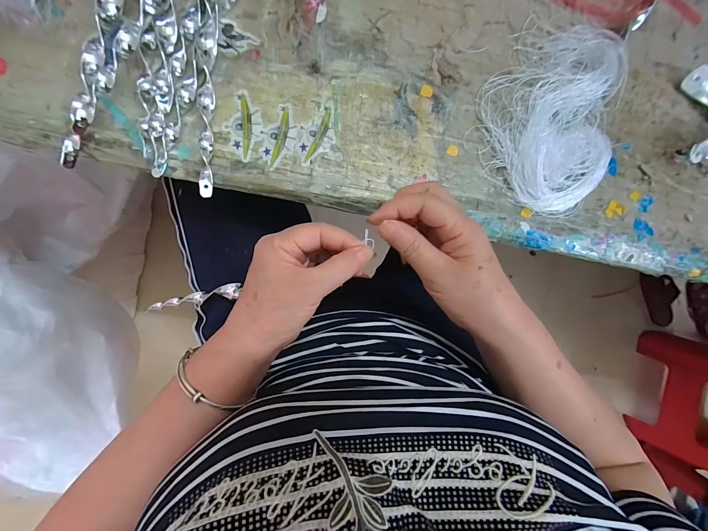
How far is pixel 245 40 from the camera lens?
0.290 m

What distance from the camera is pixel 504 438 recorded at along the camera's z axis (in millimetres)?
186

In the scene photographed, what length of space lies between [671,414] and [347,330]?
4.131ft

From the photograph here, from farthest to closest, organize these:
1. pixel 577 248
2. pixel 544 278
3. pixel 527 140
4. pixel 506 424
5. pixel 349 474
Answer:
pixel 544 278
pixel 577 248
pixel 527 140
pixel 506 424
pixel 349 474

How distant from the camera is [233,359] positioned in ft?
0.735

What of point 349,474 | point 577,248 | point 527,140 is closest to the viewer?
point 349,474

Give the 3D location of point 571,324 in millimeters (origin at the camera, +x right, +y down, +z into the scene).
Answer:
(823, 223, 1205)

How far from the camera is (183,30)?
0.893ft

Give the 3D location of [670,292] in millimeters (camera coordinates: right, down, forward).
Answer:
(1048, 90, 1054)

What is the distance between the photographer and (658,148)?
34.5 cm

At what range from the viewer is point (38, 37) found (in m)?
0.262

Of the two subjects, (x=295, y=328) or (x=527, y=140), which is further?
(x=527, y=140)

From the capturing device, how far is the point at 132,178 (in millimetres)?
556

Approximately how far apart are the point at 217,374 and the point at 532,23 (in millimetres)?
430

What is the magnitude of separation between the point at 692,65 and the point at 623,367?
3.682 ft

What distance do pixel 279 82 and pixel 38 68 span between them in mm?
201

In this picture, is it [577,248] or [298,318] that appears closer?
[298,318]

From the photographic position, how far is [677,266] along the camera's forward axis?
356 millimetres

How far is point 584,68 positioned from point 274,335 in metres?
0.384

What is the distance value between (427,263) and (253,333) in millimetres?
132

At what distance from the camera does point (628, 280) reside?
1077mm

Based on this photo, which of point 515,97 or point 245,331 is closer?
point 245,331

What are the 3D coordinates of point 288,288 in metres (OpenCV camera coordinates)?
(-0.046, 0.016, 0.221)
